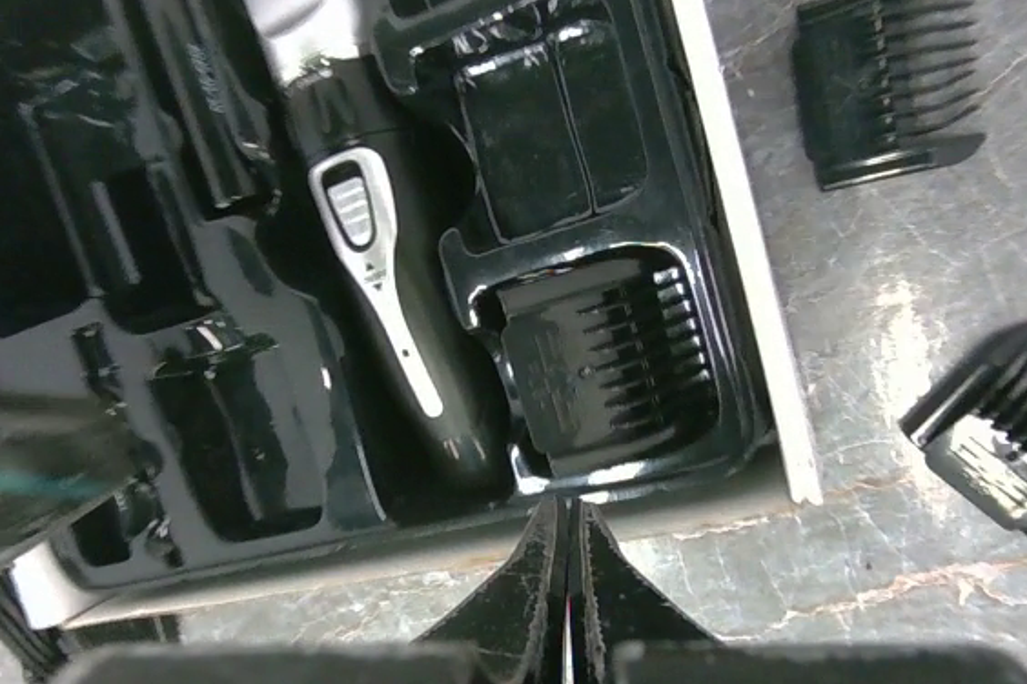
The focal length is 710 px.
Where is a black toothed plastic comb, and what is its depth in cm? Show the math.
Position in the image: (884, 51)
Edge pixels: (798, 91), (972, 71)
Size in the image = √((972 − 798)² + (91 − 71)²) = 175 px
Physical size ≈ 4.5 cm
Depth = focal length × physical size ÷ size in the image = 710 × 4.5 ÷ 175 = 18.3 cm
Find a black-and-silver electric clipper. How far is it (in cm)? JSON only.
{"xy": [350, 124], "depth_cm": 18.9}
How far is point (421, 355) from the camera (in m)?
0.20
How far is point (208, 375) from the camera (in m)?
0.23
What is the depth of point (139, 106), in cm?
20.8
